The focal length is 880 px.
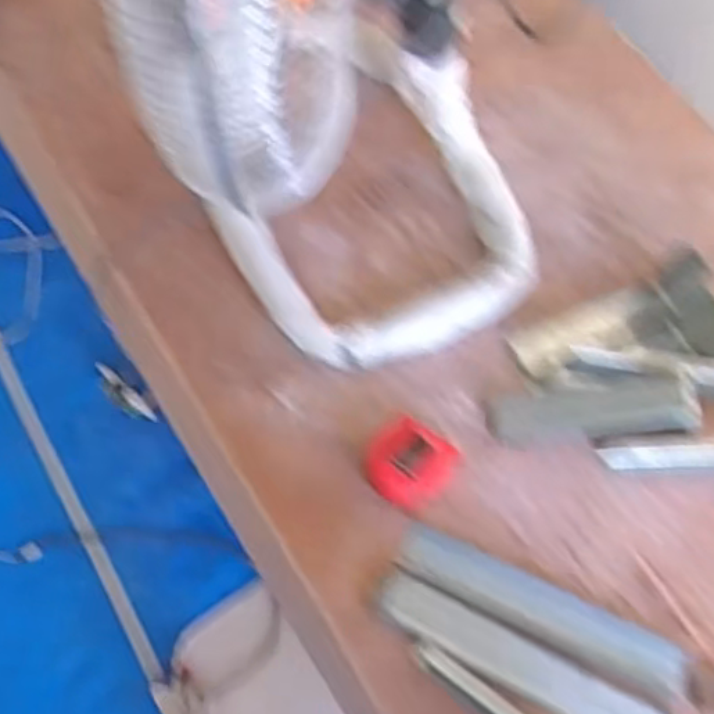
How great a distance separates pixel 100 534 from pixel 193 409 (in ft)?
2.25

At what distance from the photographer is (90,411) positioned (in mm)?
1439

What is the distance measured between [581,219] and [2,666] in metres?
1.03

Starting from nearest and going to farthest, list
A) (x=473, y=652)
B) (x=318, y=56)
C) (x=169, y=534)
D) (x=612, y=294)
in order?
1. (x=318, y=56)
2. (x=473, y=652)
3. (x=612, y=294)
4. (x=169, y=534)

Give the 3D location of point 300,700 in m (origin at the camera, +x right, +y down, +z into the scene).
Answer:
(-0.084, 0.487, 1.257)

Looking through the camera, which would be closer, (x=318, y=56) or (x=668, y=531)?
(x=318, y=56)

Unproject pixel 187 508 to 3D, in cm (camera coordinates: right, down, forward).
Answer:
(-28.0, 24.9, 143.3)

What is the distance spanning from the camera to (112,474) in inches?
55.98

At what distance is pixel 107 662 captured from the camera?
50.70 inches

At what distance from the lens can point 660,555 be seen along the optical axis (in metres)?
0.75

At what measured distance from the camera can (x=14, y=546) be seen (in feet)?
4.37

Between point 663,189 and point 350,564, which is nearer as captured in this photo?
point 350,564

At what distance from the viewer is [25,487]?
1.38 metres

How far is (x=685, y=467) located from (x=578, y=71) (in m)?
0.41

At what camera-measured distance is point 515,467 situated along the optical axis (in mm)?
757

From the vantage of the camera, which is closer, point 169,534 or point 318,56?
point 318,56

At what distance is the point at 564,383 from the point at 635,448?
0.08 metres

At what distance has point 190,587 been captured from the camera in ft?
4.52

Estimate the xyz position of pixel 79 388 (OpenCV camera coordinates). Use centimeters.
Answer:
(-47.0, 5.4, 144.6)

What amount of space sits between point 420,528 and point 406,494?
38 millimetres

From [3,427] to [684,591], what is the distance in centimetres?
108.4

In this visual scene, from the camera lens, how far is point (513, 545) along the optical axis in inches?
28.99

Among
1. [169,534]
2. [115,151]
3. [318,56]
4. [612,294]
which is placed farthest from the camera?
[169,534]
